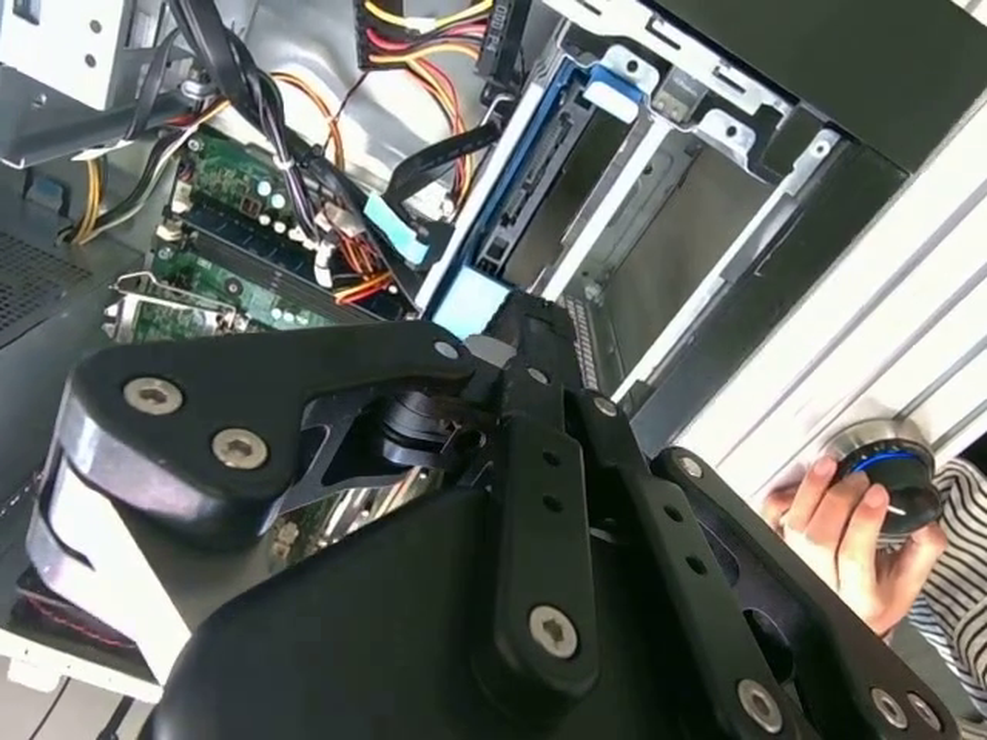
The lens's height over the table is 35.6 cm.
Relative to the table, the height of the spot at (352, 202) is 6.8 cm.
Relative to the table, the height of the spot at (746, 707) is 31.7 cm.
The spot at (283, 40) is 0.0 cm above the table.
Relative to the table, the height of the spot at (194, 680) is 32.6 cm.
